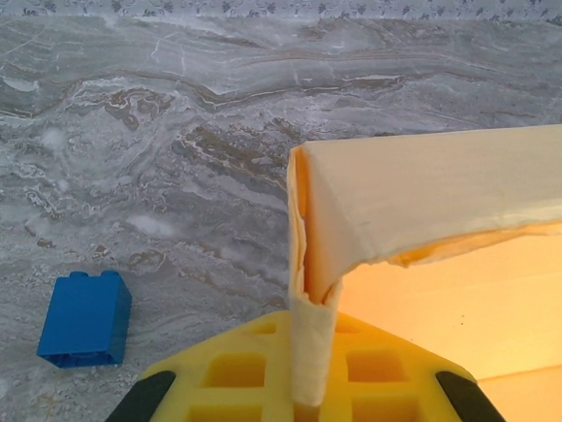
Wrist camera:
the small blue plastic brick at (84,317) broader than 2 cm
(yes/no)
yes
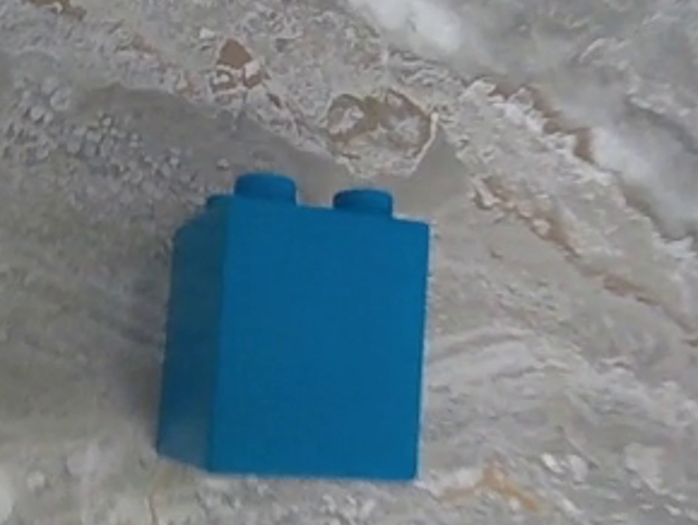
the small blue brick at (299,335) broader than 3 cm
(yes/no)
yes
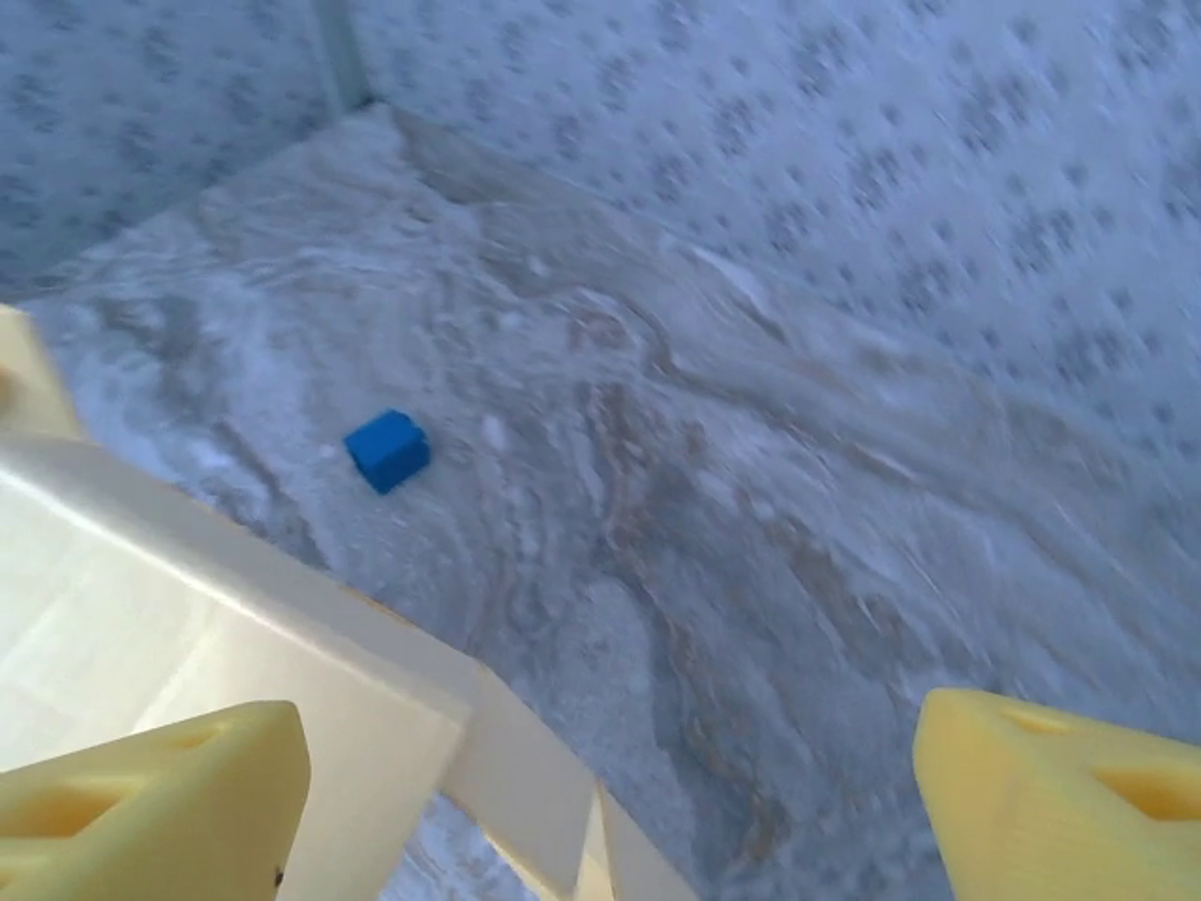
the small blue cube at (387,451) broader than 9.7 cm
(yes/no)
no
